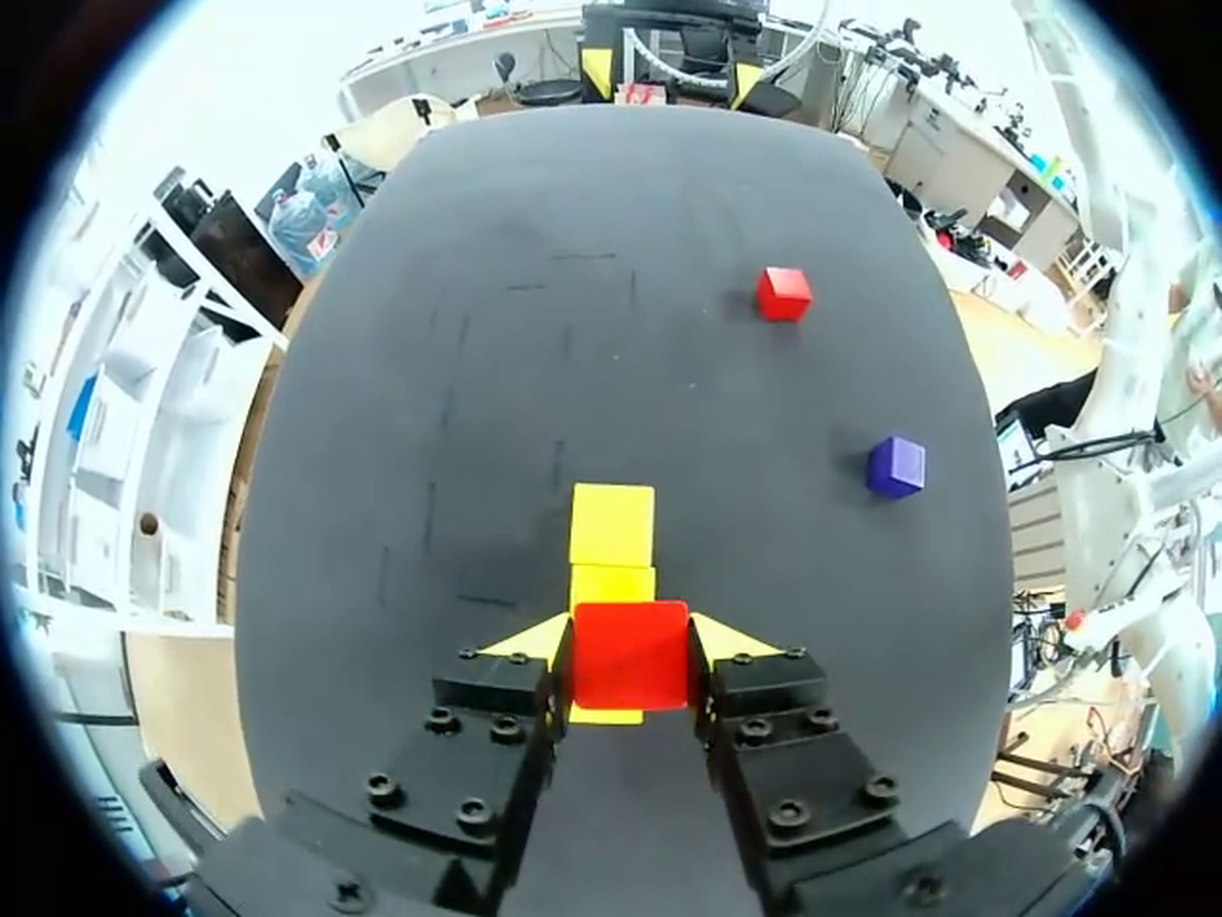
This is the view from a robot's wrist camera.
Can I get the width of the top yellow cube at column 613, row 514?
3.1 centimetres
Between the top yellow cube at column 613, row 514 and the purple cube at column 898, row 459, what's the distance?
19.2 centimetres
